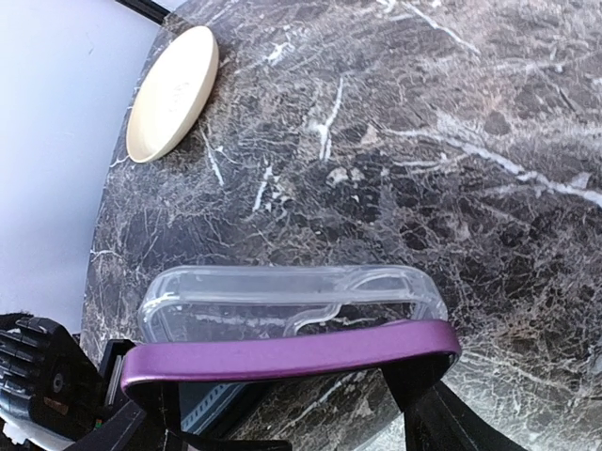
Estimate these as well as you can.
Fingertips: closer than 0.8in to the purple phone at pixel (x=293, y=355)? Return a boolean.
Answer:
false
